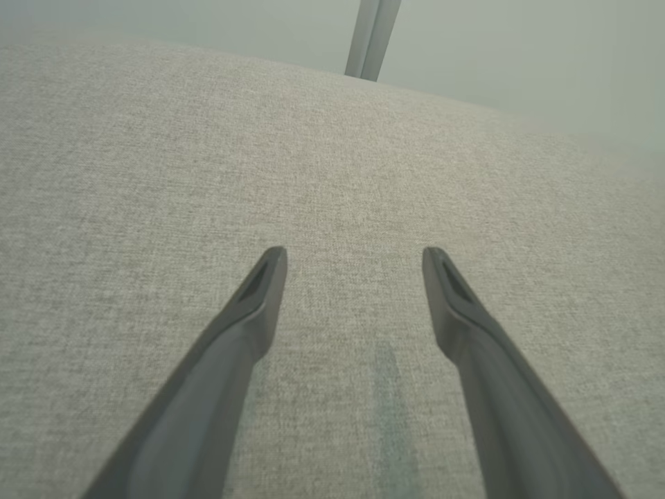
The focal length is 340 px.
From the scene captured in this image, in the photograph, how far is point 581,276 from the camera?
18.2cm

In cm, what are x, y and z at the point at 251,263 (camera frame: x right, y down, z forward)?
(-3.4, 0.5, 14.5)

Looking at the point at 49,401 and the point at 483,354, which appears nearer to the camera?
the point at 483,354

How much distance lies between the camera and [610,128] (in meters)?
0.777

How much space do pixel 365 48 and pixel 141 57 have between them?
478mm

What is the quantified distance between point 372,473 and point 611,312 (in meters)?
0.153

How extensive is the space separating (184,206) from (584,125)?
953 millimetres

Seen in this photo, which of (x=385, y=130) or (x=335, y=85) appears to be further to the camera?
(x=335, y=85)

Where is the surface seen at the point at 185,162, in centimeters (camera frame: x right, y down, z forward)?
(-7.6, -4.6, 17.6)

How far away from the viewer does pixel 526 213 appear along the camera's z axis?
0.211 metres

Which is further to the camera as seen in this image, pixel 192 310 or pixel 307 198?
pixel 307 198

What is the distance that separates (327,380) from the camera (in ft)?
0.395

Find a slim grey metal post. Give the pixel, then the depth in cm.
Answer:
(372,38), 60.6 cm

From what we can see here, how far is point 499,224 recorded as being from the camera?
0.197 meters

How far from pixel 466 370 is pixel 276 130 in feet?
0.609

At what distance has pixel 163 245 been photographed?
141mm

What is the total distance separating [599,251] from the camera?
20.3 cm

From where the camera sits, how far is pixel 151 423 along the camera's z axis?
59 mm
